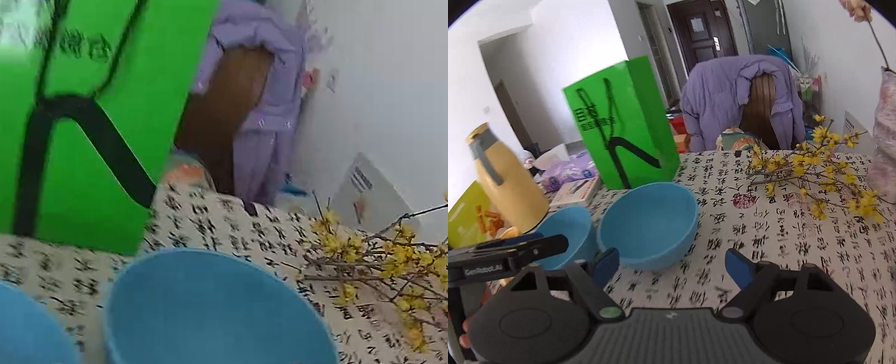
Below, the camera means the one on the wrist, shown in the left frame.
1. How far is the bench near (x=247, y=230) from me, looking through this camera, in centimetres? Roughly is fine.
The depth is 49 cm.
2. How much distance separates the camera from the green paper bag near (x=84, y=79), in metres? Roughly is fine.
Close to 0.31 m.
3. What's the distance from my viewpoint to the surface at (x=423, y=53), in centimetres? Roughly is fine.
It's roughly 133 cm from the lens.
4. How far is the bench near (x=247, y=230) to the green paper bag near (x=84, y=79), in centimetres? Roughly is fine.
Looks like 25 cm.
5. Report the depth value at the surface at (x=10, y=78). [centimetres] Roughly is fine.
Estimated at 30 cm.
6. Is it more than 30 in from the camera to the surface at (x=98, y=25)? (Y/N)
N
